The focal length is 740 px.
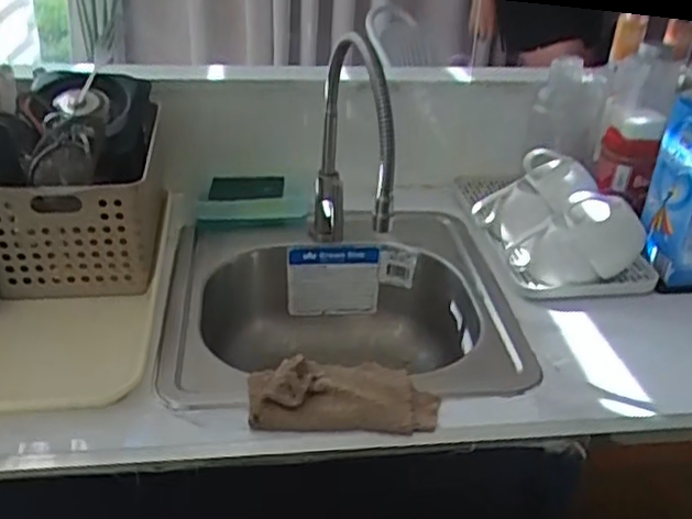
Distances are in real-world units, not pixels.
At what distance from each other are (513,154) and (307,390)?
0.59 m

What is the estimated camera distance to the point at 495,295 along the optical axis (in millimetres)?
814

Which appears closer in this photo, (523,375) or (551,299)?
(523,375)

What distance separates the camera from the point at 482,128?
103.4cm

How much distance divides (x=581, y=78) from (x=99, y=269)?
25.46 inches

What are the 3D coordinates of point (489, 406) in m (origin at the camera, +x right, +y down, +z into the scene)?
(0.131, 0.135, 0.677)

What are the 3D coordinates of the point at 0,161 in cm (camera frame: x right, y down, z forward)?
(-32.2, -9.2, 68.7)

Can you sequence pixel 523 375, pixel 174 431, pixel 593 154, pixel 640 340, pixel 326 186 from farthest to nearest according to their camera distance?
1. pixel 593 154
2. pixel 326 186
3. pixel 640 340
4. pixel 523 375
5. pixel 174 431

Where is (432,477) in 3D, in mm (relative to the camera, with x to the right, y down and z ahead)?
(77, 194, 655)

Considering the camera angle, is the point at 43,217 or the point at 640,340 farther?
the point at 640,340

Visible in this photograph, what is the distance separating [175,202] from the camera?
97.5 cm

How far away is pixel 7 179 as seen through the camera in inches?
27.32

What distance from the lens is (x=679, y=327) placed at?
802mm

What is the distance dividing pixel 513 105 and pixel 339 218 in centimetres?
32.6

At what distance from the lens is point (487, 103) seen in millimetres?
1023

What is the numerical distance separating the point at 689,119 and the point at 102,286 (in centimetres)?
66.2

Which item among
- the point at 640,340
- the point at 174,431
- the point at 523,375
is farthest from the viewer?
the point at 640,340

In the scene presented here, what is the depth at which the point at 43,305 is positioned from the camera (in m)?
0.77

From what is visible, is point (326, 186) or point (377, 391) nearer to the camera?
point (377, 391)

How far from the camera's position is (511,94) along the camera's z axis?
1.04 m

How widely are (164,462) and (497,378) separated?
31.6cm

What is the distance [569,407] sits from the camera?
0.68 m

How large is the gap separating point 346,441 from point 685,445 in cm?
31.5
